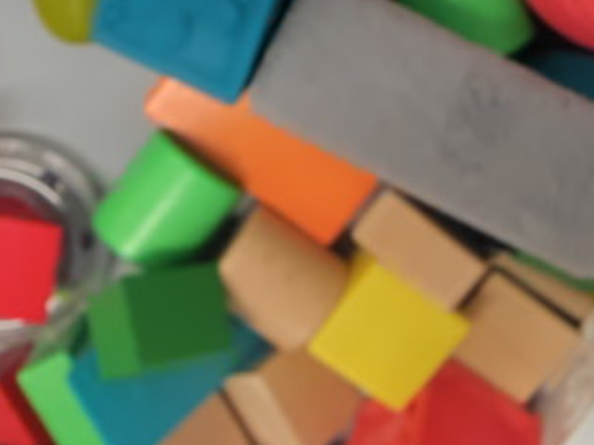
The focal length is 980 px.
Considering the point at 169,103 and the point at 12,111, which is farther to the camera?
the point at 12,111

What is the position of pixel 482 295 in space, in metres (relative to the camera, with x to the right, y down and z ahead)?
(0.071, 0.028, 0.380)

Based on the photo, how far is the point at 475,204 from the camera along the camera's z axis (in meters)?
0.316

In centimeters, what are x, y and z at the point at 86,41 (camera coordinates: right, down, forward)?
(-7.7, -6.6, 35.5)

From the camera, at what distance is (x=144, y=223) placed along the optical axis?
0.360 m

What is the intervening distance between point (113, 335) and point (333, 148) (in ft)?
0.350

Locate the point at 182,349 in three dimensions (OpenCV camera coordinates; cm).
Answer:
(-4.0, 4.5, 34.6)

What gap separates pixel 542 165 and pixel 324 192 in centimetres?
8.9

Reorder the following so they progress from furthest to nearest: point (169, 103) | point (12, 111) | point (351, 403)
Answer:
1. point (351, 403)
2. point (12, 111)
3. point (169, 103)

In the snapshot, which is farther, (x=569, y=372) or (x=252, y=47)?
(x=569, y=372)

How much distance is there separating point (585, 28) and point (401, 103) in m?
0.067

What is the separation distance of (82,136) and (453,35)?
0.527 ft

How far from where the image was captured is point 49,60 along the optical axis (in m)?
0.381

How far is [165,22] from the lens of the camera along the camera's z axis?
0.309m

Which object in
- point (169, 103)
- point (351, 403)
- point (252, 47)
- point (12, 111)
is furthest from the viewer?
point (351, 403)

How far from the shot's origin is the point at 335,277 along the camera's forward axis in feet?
1.210

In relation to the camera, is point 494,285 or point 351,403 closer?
point 494,285

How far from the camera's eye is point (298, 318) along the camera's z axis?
0.367m

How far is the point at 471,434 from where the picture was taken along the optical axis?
370 millimetres

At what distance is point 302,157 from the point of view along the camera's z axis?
1.202 ft

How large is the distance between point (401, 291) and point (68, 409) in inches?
5.27

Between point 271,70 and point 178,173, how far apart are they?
0.065m

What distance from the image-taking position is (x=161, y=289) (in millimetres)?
348
